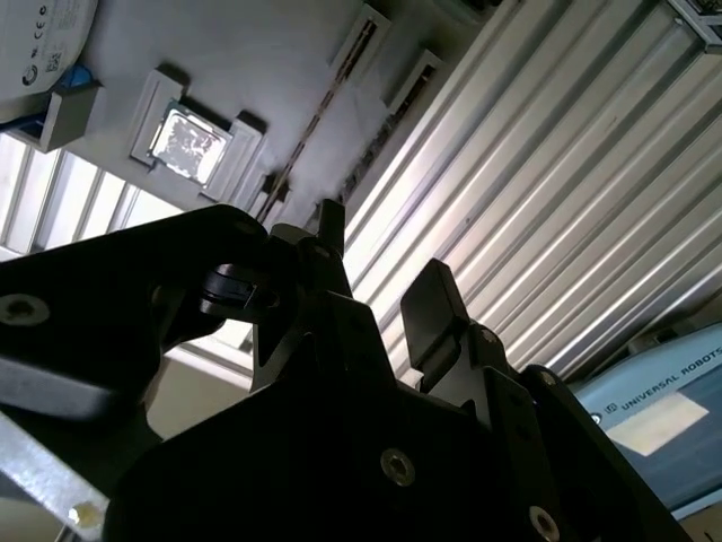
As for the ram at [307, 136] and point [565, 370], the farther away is point [565, 370].
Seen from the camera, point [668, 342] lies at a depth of 0.319 m.
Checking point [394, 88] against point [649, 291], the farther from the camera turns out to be point [649, 291].
